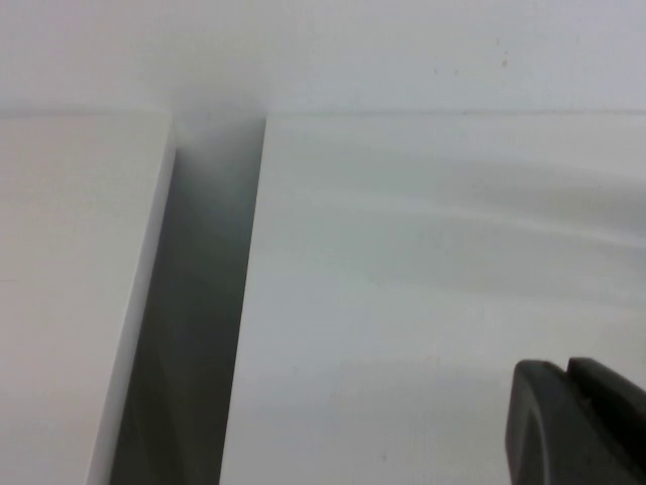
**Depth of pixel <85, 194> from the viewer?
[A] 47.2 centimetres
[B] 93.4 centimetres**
A

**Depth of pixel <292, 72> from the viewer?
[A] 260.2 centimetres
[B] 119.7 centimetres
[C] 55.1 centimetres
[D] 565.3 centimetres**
C

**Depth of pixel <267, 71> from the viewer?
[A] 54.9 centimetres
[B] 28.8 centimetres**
A

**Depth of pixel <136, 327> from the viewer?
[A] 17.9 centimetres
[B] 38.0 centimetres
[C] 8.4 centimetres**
B

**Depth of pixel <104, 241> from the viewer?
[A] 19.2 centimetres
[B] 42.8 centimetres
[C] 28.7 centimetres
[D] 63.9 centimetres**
B

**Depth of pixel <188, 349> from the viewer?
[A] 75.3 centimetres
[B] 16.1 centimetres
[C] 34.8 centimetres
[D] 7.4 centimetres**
A

